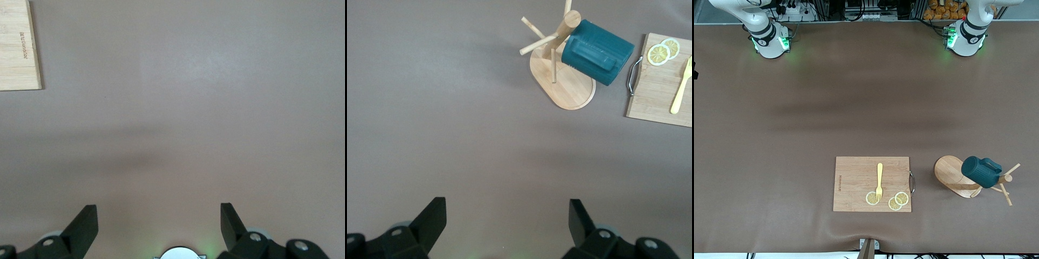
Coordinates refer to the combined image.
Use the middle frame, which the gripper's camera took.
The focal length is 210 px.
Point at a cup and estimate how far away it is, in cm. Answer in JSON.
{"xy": [598, 45], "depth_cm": 32.6}
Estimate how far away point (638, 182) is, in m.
0.67
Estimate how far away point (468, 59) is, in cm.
58.8
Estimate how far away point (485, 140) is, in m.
0.63
